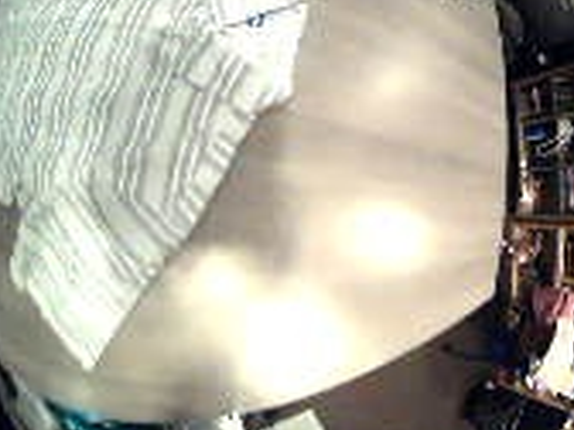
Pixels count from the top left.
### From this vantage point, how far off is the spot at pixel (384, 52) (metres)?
0.318 metres

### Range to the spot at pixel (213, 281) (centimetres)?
29.6 centimetres

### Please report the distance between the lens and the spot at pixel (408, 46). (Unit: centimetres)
32.5 centimetres

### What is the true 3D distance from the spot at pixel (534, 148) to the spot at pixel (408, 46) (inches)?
75.5 inches

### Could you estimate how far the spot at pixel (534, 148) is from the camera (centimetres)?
126.8 centimetres

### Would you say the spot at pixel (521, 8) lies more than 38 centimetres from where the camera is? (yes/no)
yes

